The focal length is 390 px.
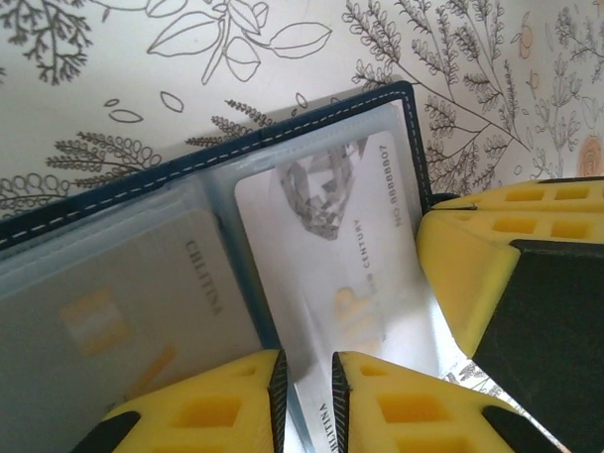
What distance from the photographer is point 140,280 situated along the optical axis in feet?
0.251

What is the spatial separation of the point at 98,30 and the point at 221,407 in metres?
0.075

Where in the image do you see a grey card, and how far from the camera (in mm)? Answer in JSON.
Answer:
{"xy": [112, 305], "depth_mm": 74}

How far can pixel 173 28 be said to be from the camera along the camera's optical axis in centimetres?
8.2

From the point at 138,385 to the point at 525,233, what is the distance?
0.097m

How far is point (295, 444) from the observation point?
10.2cm

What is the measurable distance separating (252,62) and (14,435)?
8.9 centimetres

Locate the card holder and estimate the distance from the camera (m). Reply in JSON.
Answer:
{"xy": [281, 127], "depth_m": 0.099}

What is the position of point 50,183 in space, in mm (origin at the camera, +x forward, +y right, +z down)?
(72, -48, -8)

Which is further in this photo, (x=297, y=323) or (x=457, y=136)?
(x=457, y=136)

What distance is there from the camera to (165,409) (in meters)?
0.064

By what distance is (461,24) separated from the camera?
13.9 cm

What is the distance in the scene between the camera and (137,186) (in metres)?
0.080

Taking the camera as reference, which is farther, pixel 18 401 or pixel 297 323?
pixel 297 323

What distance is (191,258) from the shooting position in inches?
3.23

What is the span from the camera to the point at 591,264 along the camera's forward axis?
3.03 inches

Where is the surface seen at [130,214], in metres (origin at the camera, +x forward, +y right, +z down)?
(0.077, -0.034, -0.002)

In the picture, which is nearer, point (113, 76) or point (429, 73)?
point (113, 76)

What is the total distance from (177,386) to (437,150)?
0.115 metres
